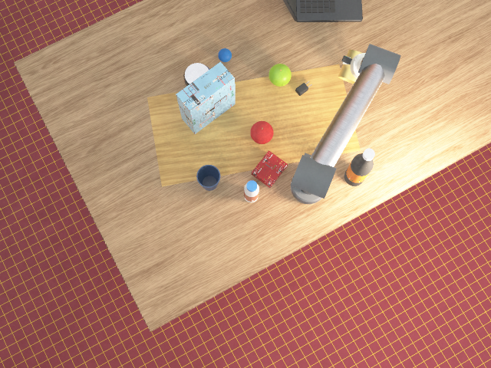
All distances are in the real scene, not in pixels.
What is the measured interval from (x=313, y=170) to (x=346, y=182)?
1.434ft

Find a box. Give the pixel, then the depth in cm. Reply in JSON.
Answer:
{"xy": [207, 97], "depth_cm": 177.3}

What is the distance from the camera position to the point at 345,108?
1593 millimetres

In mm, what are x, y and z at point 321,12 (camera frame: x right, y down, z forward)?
(243, -546, 2047)

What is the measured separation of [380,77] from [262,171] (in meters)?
0.45

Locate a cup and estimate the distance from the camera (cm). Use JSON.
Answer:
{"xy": [209, 177], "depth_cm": 191.4}

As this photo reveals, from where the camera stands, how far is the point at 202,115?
1855 millimetres

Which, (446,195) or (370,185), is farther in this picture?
(446,195)

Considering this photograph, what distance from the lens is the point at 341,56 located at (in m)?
2.02

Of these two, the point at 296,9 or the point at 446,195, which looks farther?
the point at 446,195

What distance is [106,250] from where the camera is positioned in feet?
8.44

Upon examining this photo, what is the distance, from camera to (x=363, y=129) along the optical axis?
1963 millimetres

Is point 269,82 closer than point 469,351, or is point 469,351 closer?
point 269,82

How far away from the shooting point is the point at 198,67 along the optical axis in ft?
6.46

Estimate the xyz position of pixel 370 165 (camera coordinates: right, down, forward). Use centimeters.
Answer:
(34.4, -5.2, 176.3)

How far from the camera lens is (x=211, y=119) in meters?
1.94

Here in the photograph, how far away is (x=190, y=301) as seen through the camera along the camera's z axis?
1827mm

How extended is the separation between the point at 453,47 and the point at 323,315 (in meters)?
1.12

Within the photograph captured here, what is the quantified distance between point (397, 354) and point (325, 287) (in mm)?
372
